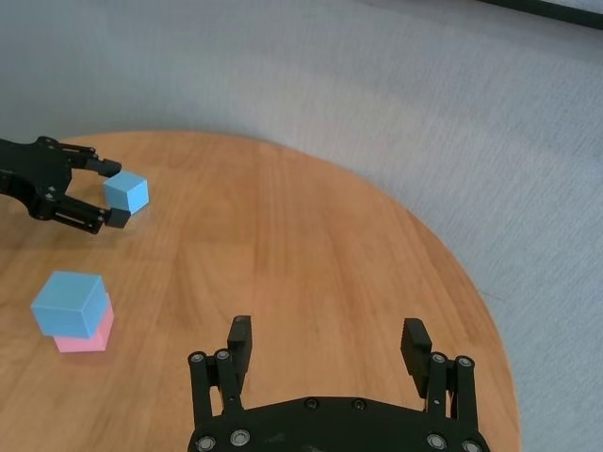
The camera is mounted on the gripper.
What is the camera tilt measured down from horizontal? 38°
